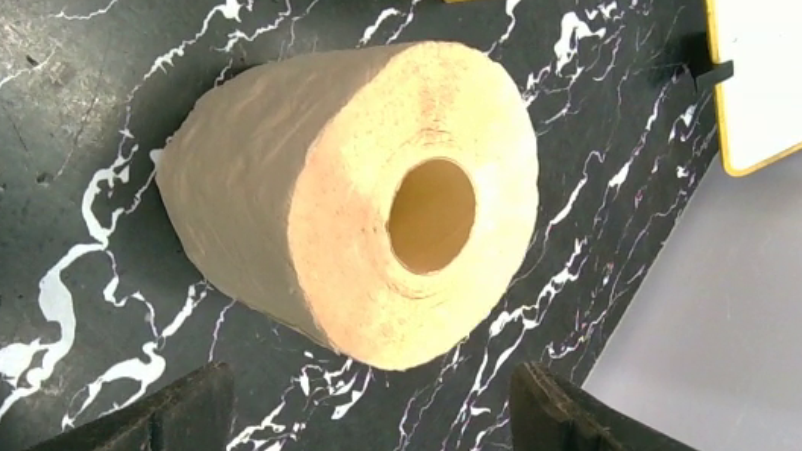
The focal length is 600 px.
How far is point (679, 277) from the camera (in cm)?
57.1
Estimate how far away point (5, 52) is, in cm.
20.1
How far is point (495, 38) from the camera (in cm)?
34.5
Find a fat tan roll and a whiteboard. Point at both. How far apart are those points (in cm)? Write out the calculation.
Fat tan roll: pixel (350, 192), depth ≈ 17.9 cm
Whiteboard: pixel (799, 17), depth ≈ 45.7 cm
Difference in the image plane ≈ 37.4 cm
Depth difference = 45.7 − 17.9 = 27.8 cm
Distance = √(difference in the image plane² + depth difference²) = √(37.4² + 27.8²) = 46.6 cm
